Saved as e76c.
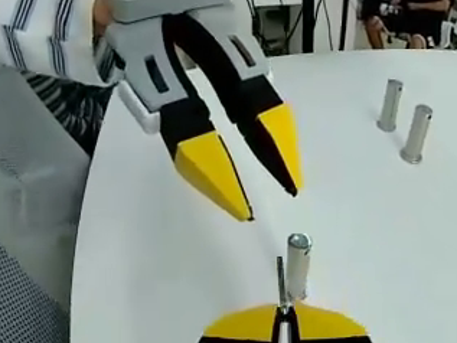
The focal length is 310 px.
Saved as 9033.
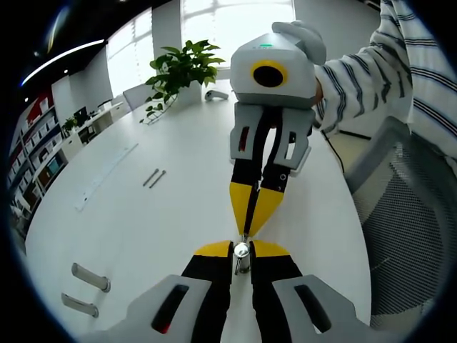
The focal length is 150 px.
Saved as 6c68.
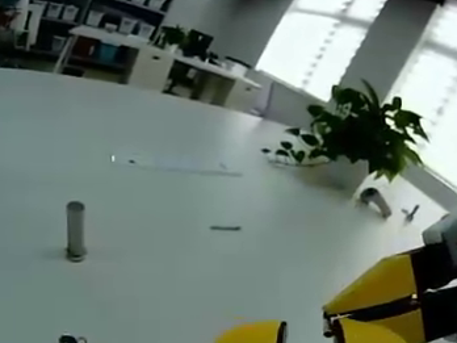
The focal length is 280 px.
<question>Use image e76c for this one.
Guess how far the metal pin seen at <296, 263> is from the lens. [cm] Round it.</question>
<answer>17 centimeters</answer>
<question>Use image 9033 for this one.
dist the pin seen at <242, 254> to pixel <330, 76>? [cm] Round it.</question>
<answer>24 centimeters</answer>
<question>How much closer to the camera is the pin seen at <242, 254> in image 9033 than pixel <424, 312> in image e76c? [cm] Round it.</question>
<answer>5 centimeters</answer>
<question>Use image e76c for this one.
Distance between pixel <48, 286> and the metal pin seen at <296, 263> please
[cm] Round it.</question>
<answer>24 centimeters</answer>
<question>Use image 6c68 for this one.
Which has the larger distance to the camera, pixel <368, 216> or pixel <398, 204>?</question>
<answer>pixel <398, 204></answer>
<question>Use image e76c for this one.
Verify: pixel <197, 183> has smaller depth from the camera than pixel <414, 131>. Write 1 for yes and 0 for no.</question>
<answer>1</answer>
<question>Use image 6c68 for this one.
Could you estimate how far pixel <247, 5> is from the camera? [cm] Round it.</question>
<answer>485 centimeters</answer>
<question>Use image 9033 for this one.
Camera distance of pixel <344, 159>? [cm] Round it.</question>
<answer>157 centimeters</answer>
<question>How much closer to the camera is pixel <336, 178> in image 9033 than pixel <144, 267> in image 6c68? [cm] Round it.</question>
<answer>5 centimeters</answer>
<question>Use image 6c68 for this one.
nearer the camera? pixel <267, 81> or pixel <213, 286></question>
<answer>pixel <213, 286></answer>
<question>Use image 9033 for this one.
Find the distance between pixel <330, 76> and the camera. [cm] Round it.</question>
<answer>15 centimeters</answer>
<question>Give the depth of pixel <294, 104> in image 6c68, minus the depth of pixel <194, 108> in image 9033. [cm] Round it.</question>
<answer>88 centimeters</answer>
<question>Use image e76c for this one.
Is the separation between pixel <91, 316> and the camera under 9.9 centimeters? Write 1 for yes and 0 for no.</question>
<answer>0</answer>
